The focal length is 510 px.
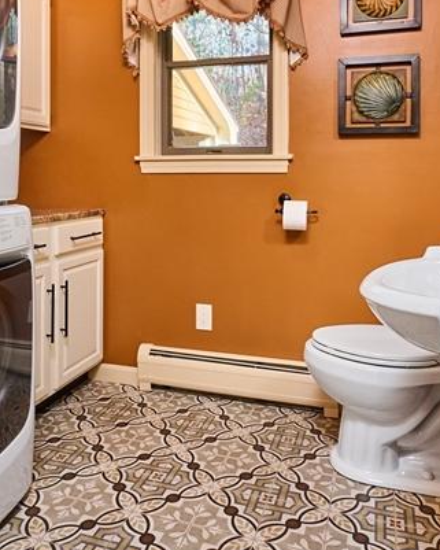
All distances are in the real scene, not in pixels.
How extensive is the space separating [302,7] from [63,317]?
1.75 meters

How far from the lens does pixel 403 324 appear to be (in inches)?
40.4

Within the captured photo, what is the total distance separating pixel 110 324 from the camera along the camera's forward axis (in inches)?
105

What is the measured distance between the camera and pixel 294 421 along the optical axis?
2.27m

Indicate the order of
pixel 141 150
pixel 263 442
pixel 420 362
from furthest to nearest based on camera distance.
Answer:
pixel 141 150
pixel 263 442
pixel 420 362

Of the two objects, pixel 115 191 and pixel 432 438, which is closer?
pixel 432 438

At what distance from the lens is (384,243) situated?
87.7 inches

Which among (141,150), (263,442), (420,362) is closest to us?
(420,362)

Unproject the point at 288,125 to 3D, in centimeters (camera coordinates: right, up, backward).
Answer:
(32, 70, -227)

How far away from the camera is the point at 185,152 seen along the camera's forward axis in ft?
8.06

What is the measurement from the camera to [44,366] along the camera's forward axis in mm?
2159

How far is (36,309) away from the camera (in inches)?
81.4

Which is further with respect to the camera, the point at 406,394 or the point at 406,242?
the point at 406,242

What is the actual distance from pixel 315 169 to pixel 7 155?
1338 millimetres

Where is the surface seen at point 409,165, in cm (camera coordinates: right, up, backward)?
(82, 48, -214)

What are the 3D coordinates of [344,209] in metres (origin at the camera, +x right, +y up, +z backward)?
(0.56, 0.30, -2.25)

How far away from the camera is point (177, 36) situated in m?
2.42

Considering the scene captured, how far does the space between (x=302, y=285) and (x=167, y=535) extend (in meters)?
1.20

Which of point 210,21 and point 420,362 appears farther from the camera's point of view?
point 210,21

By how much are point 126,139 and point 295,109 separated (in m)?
0.86

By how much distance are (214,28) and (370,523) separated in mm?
2153

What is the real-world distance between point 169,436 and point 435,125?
170cm

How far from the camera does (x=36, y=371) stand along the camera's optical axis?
2.09m
